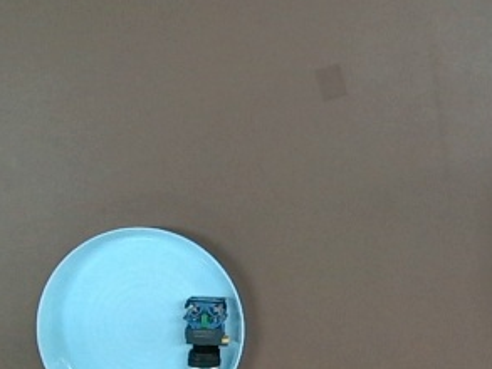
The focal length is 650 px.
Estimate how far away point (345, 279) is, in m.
0.606
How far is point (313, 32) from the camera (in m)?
0.592
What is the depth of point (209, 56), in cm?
59.0
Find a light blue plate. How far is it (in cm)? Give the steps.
Pixel: (111, 306)
Edges: (37, 328), (244, 328)
Apparent span = 244 - 37 = 207 px
Physical span: about 18.6 cm
Depth = focal length * physical span / apparent span = 650 * 18.6 / 207 = 58.4 cm
